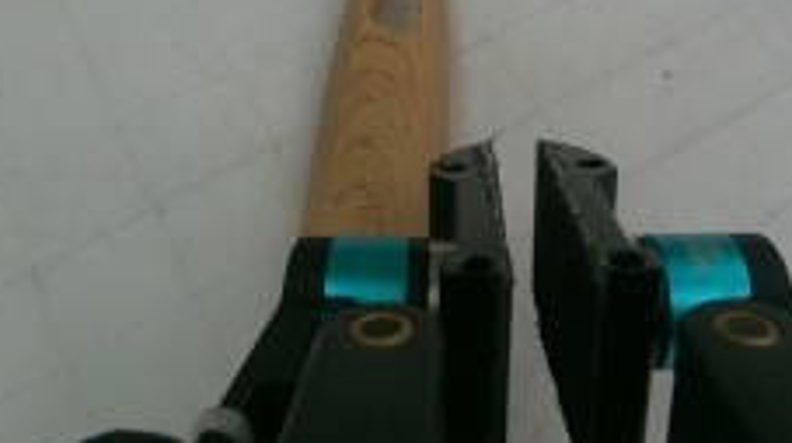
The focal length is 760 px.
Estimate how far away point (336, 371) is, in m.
0.061
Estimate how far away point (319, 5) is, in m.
0.158
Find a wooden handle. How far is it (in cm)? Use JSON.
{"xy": [389, 95], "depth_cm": 12.8}
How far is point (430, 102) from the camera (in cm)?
13.0
